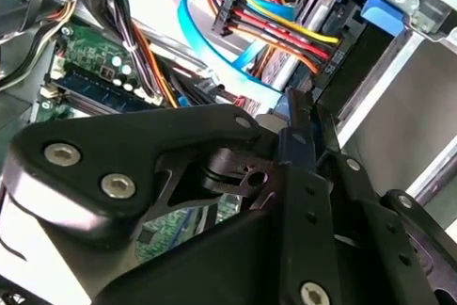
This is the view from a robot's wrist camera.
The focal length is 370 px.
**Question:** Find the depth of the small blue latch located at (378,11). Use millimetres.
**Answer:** 141 mm.

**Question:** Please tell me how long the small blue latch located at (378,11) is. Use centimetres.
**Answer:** 1.7 cm.

